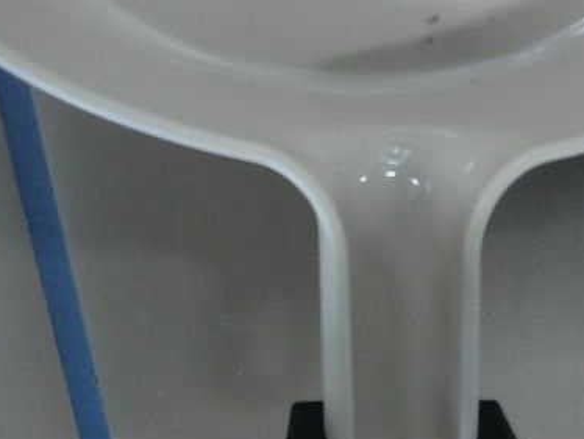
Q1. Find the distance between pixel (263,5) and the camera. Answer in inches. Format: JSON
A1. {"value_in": 7.3}

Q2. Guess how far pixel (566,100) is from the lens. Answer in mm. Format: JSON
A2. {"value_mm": 154}

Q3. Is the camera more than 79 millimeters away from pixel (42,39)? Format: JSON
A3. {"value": true}

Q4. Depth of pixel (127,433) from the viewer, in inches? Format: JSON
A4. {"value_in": 9.8}

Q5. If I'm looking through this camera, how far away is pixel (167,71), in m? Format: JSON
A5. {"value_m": 0.169}

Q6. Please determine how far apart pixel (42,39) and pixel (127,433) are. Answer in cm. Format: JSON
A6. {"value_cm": 14.6}

